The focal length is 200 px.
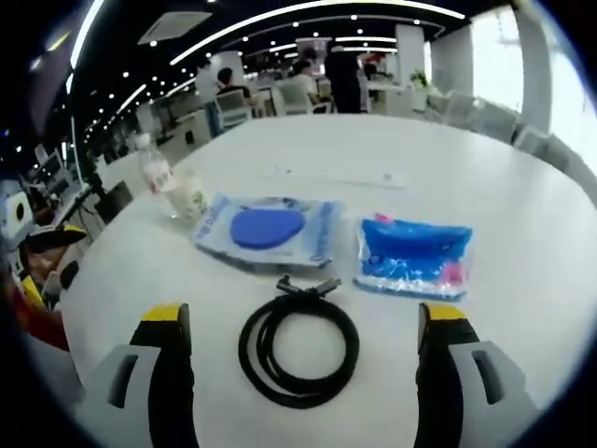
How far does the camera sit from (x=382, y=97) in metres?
2.26

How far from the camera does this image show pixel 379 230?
0.628ft

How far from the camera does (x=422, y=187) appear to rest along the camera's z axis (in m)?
0.30

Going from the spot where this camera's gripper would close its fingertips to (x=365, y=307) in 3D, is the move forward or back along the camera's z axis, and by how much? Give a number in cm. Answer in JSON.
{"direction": "forward", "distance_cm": 4.3}

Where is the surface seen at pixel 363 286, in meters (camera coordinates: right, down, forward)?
(0.062, 0.067, 0.188)

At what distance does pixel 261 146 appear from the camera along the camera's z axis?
561 mm

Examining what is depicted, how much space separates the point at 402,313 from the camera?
15.8 centimetres

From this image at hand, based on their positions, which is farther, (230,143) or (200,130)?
(200,130)

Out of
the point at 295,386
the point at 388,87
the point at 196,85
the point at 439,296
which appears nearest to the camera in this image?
the point at 295,386

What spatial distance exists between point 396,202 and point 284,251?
0.615 ft

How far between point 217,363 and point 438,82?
19.254ft

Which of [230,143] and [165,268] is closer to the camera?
[165,268]

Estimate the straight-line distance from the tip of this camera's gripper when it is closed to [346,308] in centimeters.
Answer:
6.3

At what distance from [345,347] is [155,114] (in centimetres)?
570.6

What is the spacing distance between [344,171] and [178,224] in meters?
0.34

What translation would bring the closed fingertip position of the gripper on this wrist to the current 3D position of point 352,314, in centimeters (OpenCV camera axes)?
(3.5, 3.4, 4.1)

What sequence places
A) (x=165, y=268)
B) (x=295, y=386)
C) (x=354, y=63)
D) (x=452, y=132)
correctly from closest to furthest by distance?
(x=295, y=386), (x=165, y=268), (x=452, y=132), (x=354, y=63)

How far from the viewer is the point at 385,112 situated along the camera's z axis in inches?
92.24

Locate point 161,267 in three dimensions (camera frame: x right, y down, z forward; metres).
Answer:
(-0.217, 0.073, 0.242)

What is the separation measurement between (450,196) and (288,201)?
0.28 m

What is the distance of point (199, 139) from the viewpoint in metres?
4.00

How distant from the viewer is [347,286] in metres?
0.19

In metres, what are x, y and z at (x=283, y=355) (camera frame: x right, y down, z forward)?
(-0.017, 0.120, 0.146)

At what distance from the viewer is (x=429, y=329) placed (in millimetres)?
67

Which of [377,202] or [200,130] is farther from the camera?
[200,130]

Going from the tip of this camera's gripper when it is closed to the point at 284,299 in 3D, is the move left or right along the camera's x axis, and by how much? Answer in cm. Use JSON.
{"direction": "left", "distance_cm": 2.8}

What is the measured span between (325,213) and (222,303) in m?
0.16
